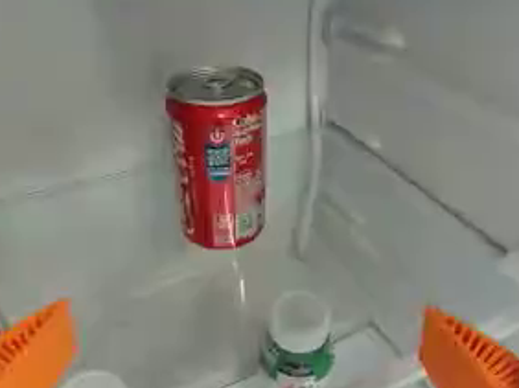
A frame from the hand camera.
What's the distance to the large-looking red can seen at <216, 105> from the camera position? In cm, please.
around 22.6 cm

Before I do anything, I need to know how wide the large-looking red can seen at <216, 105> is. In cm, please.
around 5.0 cm

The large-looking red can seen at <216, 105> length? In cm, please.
around 10.8 cm

